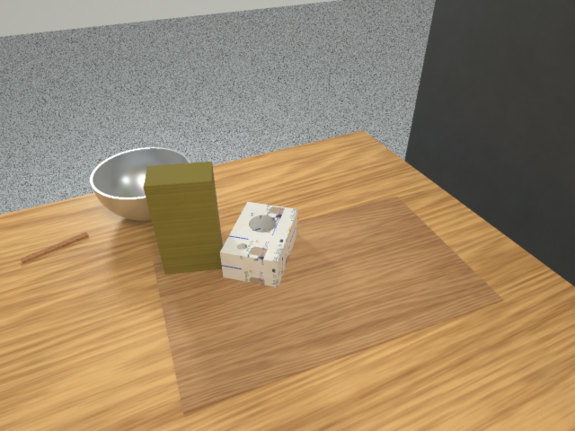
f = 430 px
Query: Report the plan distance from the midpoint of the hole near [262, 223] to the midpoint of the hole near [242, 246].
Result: 6 cm.
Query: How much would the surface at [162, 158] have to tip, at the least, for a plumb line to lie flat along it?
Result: 10 degrees.
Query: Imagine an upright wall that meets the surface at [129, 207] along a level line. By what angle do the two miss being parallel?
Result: 10 degrees.
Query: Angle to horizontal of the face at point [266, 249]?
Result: 0 degrees.
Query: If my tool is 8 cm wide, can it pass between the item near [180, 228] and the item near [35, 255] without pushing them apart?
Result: Yes.
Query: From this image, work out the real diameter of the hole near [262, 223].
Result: 4 cm.
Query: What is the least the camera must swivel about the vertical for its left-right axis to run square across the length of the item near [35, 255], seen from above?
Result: 51 degrees.
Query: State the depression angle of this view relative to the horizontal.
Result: 38 degrees.
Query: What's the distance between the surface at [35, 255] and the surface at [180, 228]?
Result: 25 cm.
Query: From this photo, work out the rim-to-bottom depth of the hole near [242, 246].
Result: 1 cm.
